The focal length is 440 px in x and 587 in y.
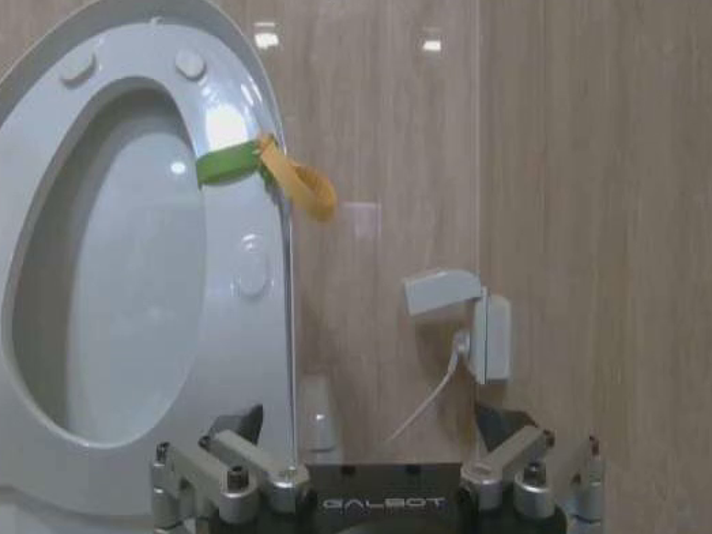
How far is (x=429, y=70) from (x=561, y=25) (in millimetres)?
251

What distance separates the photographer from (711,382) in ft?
1.159

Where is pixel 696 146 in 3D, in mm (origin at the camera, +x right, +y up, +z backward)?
(283, 75, -369)

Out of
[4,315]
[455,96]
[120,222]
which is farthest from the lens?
[455,96]

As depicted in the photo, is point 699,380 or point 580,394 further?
point 580,394

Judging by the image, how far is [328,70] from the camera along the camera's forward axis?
2.508 feet

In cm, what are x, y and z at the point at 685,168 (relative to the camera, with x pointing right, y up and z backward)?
(27.9, 6.3, -37.5)

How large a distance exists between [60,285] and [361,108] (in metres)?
0.489

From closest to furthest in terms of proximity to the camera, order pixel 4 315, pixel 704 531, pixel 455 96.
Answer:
pixel 704 531 → pixel 4 315 → pixel 455 96

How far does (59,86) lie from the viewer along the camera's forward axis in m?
0.495

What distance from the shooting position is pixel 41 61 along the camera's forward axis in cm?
49.7

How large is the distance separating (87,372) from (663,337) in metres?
0.583

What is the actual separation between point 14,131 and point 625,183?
0.640 metres

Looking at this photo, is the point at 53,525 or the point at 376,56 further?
the point at 376,56

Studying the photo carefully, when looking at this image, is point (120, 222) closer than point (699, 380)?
No

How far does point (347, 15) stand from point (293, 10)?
3.68 inches

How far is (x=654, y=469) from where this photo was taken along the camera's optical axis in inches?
15.24

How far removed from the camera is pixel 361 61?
2.504 ft

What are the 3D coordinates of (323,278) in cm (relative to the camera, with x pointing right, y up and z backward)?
(-5.7, -1.5, -76.2)

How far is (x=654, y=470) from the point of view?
38.7 cm

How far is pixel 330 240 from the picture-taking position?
76.2 centimetres

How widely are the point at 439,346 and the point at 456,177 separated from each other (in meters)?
0.218

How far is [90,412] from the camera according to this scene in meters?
0.480
